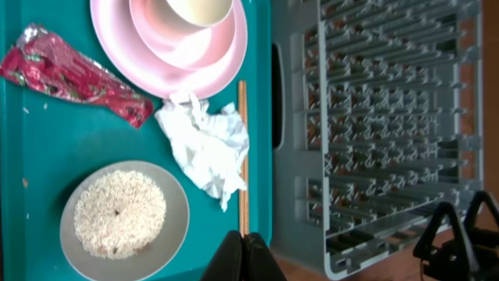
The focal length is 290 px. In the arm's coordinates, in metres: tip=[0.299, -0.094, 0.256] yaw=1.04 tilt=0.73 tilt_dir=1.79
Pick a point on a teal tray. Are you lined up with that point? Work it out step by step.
Teal tray: at (62, 140)
Going straight down, the gripper lands at: (110, 175)
Error right in the picture ≈ -0.044 m
Error up in the picture ≈ 0.036 m
Picture right, in the arm's axes = (cos(yaw), sin(yaw)) = (cos(1.04), sin(1.04)) = (0.506, 0.862)
Picture up, in the arm's axes = (-sin(yaw), cos(yaw)) = (-0.862, 0.506)
Move = error right × picture right + error up × picture up = -0.044 × (0.506, 0.862) + 0.036 × (-0.862, 0.506) = (-0.053, -0.020) m
New position = tip + move = (0.299, -0.094) + (-0.053, -0.020) = (0.246, -0.114) m
Length of the move = √((-0.053)² + (-0.020)²) = 0.057 m
Lined up (within 0.02 m)? 0.057 ≥ 0.02, so no
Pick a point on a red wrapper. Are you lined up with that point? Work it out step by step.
Red wrapper: at (42, 64)
Going straight down, the gripper lands at: (110, 175)
Error right in the picture ≈ -0.062 m
Error up in the picture ≈ 0.103 m
Picture right, in the arm's axes = (cos(yaw), sin(yaw)) = (cos(1.04), sin(1.04)) = (0.506, 0.862)
Picture up, in the arm's axes = (-sin(yaw), cos(yaw)) = (-0.862, 0.506)
Move = error right × picture right + error up × picture up = -0.062 × (0.506, 0.862) + 0.103 × (-0.862, 0.506) = (-0.120, -0.001) m
New position = tip + move = (0.299, -0.094) + (-0.120, -0.001) = (0.179, -0.095) m
Length of the move = √((-0.120)² + (-0.001)²) = 0.120 m
Lined up (within 0.02 m)? 0.120 ≥ 0.02, so no
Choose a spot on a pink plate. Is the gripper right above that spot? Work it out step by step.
Pink plate: at (158, 77)
Going straight down, the gripper lands at: (110, 175)
Error right in the picture ≈ 0.047 m
Error up in the picture ≈ 0.109 m
Picture right, in the arm's axes = (cos(yaw), sin(yaw)) = (cos(1.04), sin(1.04)) = (0.506, 0.862)
Picture up, in the arm's axes = (-sin(yaw), cos(yaw)) = (-0.862, 0.506)
Move = error right × picture right + error up × picture up = 0.047 × (0.506, 0.862) + 0.109 × (-0.862, 0.506) = (-0.070, 0.096) m
New position = tip + move = (0.299, -0.094) + (-0.070, 0.096) = (0.229, 0.002) m
Length of the move = √((-0.070)² + 0.096²) = 0.119 m
Lined up (within 0.02 m)? 0.119 ≥ 0.02, so no
